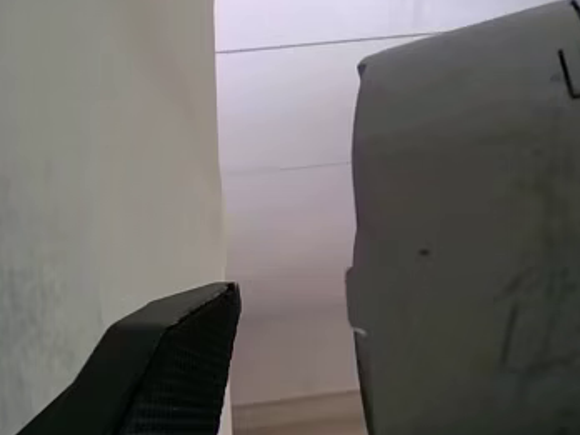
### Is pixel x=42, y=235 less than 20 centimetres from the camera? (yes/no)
no

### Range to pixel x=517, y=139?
roughly 7.8 centimetres

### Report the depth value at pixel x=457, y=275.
roughly 7.2 centimetres

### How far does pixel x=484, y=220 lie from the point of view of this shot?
roughly 7.4 centimetres

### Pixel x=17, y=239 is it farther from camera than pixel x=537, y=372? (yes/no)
yes

